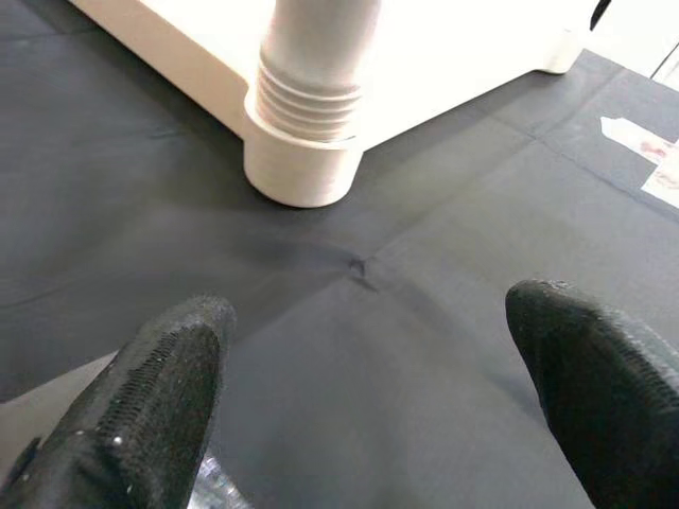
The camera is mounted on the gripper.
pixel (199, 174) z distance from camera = 21.9 cm
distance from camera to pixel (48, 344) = 14.5 cm
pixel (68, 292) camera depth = 16.1 cm
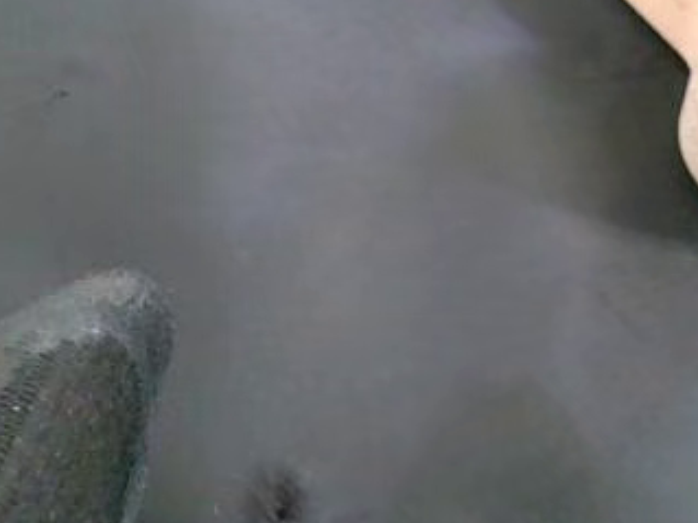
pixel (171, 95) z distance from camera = 18.8 cm
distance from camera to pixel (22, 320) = 8.3 cm
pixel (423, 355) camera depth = 14.5 cm
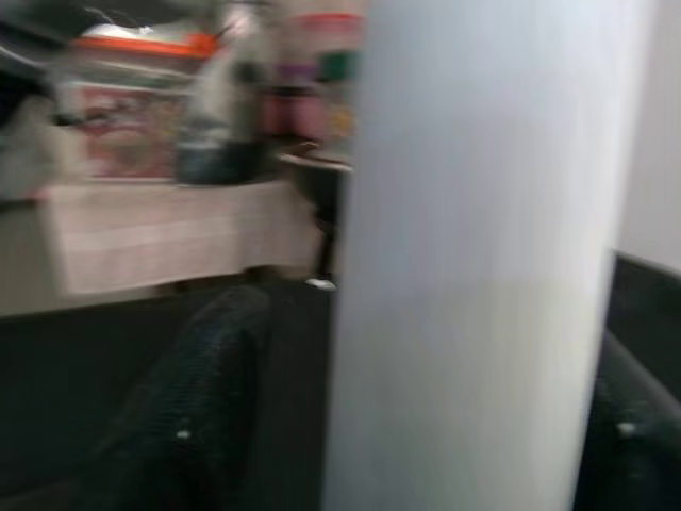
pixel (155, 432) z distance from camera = 5.6 cm
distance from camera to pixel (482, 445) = 5.6 cm
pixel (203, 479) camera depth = 6.0 cm
